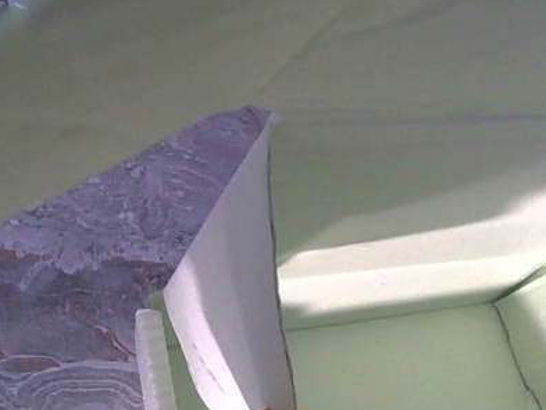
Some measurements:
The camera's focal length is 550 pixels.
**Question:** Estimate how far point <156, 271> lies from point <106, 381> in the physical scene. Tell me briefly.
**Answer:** Roughly 1.6 inches in a straight line.

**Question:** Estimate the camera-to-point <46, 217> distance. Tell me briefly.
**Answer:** I'd estimate 7.4 inches.

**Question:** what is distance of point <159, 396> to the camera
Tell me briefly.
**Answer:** The depth is 6.0 inches.

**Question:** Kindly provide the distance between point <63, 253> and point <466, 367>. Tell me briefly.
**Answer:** About 6.0 inches.

